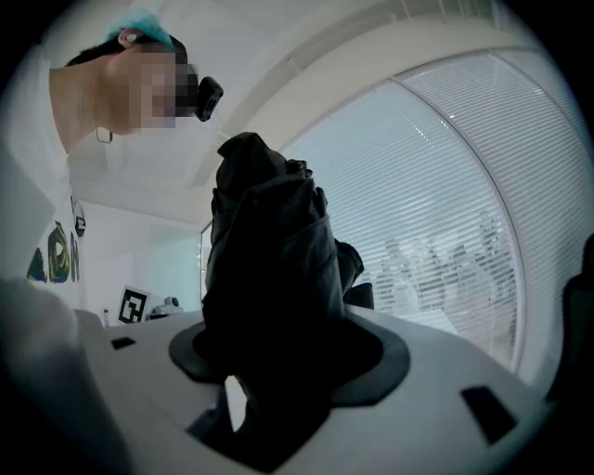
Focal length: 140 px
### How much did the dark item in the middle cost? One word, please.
Unknown

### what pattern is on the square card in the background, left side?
Blocky black-and-white marker pattern

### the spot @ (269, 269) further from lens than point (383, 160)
No

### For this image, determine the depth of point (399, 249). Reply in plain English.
Point (399, 249) has a depth from the camera of 50.7 centimetres.

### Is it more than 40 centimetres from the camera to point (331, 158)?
Yes

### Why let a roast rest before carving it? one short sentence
Resting helps the meat hold on to its juices when you cut it.

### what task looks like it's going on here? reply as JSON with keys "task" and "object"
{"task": "handling or folding an item at a table", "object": "dark, fabric-like bundle"}

